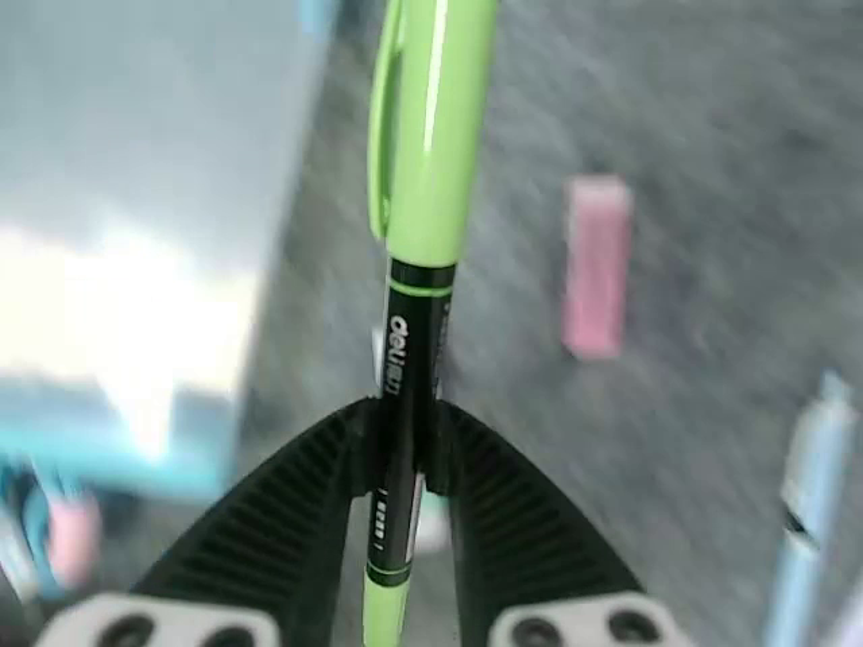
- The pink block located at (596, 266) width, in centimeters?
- 2.2 cm or so.
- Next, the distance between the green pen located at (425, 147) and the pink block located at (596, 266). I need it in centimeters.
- Estimated: 12.7 cm.
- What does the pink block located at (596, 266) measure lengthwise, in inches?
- It's about 2.6 in long.
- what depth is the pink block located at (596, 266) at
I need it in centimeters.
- 21.3 cm or so.
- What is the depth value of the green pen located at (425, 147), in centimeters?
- Close to 10.0 cm.
